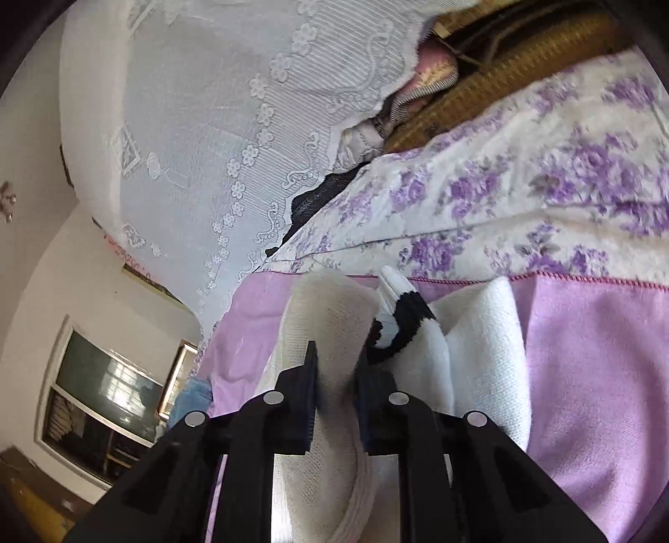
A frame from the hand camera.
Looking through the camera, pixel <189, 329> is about 1.693 metres away.
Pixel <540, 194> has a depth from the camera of 0.100 metres.
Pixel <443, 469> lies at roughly 0.048 metres from the camera.
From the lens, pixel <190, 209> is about 0.627 metres away.
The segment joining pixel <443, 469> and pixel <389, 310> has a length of 0.119 metres.
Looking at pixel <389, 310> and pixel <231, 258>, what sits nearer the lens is pixel <389, 310>.
